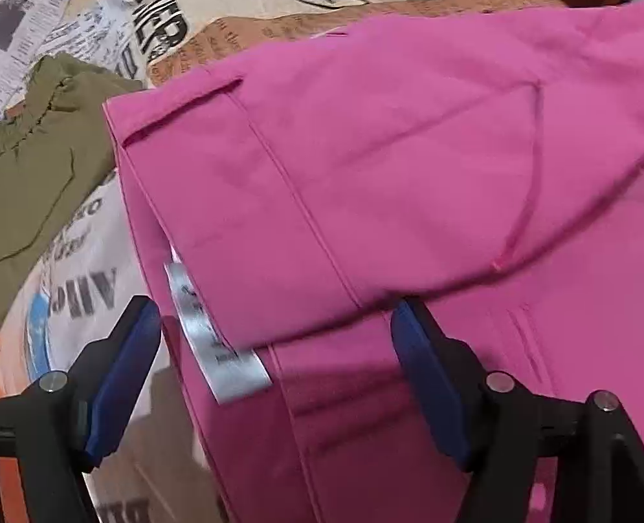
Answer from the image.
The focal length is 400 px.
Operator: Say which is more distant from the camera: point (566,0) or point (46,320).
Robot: Point (566,0), by depth.
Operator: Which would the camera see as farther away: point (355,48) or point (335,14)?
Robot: That would be point (335,14).
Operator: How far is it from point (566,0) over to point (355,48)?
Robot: I'd say 166.7 centimetres.
